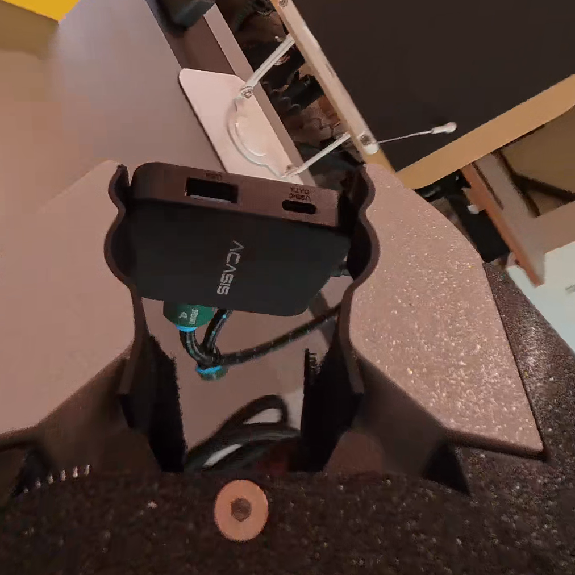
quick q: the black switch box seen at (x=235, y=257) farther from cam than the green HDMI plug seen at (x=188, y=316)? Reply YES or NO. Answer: NO
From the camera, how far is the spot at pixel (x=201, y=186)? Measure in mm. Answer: approximately 116 mm
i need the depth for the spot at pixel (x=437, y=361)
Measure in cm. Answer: approximately 7.8 cm
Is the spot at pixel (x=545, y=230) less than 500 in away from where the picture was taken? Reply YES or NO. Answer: YES
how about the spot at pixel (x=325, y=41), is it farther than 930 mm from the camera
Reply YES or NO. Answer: NO
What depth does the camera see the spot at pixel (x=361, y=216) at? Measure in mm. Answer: approximately 104 mm
